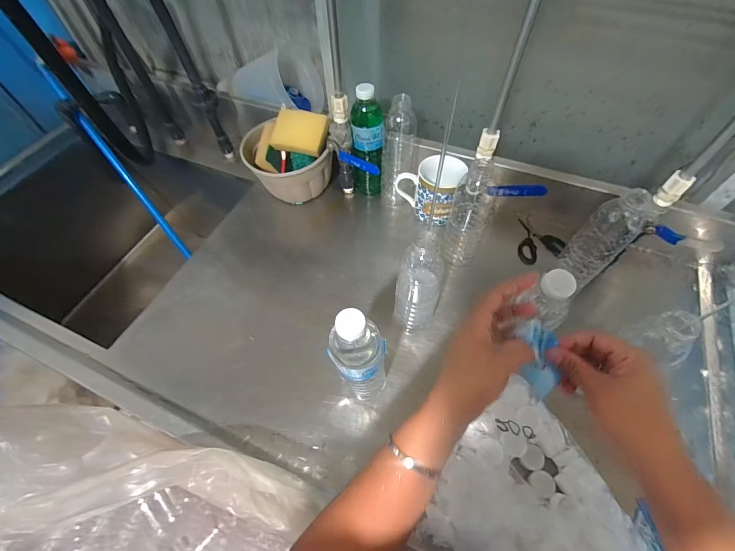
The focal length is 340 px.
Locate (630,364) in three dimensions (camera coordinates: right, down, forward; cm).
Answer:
(21.6, 7.3, 28.2)

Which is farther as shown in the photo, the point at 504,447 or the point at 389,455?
the point at 504,447

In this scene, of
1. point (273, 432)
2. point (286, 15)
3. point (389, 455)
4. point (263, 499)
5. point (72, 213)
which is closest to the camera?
point (389, 455)

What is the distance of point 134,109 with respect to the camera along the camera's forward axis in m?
0.842

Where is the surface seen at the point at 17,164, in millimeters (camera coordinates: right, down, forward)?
(-738, -234, 727)

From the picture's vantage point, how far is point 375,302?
59.4 cm

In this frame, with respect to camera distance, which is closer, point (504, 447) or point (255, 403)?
point (504, 447)

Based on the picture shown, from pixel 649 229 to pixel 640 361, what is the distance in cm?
29.8

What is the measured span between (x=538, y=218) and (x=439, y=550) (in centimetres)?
56.5

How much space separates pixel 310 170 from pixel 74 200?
0.692 meters

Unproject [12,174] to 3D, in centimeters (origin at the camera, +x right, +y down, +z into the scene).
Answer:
(-74.0, -21.1, 71.8)

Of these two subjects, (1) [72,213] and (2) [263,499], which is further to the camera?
(1) [72,213]

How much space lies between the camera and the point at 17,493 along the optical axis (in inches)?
18.36

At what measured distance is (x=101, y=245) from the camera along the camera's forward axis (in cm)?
101.3

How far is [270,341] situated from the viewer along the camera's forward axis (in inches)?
22.81

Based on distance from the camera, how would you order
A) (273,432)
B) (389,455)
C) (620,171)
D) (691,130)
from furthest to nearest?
(620,171) > (691,130) > (273,432) > (389,455)

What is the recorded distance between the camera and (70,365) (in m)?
0.546

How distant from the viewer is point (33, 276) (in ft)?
2.788

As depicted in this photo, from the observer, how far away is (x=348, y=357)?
0.395 metres

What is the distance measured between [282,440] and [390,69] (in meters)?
0.678

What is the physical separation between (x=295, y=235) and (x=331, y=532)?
59.1cm

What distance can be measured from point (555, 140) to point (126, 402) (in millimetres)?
844

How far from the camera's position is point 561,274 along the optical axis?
1.157ft
